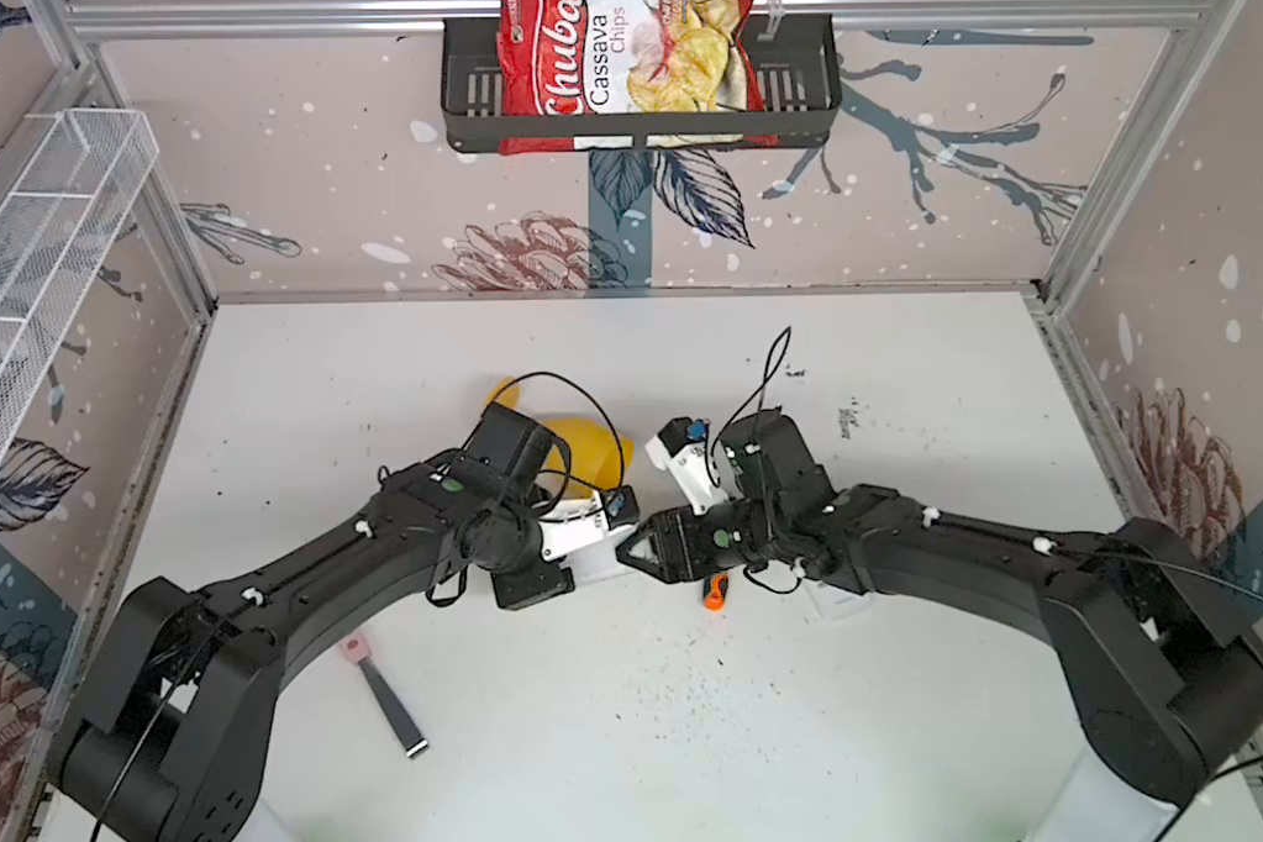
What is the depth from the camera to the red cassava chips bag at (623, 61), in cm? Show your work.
Opposite edges: (498, 61), (748, 61)
Physical size ~ 24.8 cm
Size in the image = 748 - 498 = 250 px
Focal length ~ 900 px
Depth = focal length * physical size / size in the image = 900 * 24.8 / 250 = 89.3 cm
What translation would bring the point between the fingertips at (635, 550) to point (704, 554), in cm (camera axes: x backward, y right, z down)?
8.5, 5.8, -1.2
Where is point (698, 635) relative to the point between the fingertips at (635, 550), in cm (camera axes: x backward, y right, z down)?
-2.4, 6.6, 9.2
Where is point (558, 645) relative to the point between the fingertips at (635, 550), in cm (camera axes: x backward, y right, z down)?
-1.5, -7.7, 10.0
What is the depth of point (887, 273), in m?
1.265
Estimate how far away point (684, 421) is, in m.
0.851
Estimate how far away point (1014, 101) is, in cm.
106.6
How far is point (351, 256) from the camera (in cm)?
123.9
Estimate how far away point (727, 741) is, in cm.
85.3
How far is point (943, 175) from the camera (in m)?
1.147
